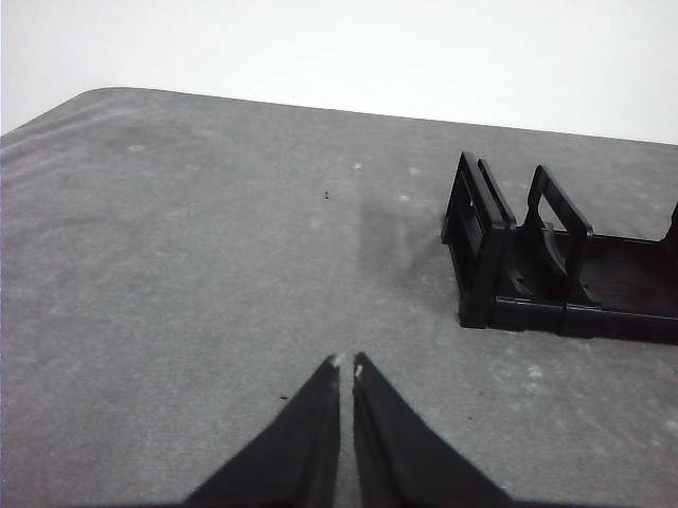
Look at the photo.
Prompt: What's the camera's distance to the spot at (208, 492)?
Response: Approximately 0.070m.

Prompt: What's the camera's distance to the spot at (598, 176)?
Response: Approximately 0.584m.

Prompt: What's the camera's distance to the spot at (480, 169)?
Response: Approximately 0.360m.

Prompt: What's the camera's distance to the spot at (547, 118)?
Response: Approximately 0.712m.

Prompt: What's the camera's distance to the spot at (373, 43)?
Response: Approximately 0.669m.

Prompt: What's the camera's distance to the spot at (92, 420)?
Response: Approximately 0.237m.

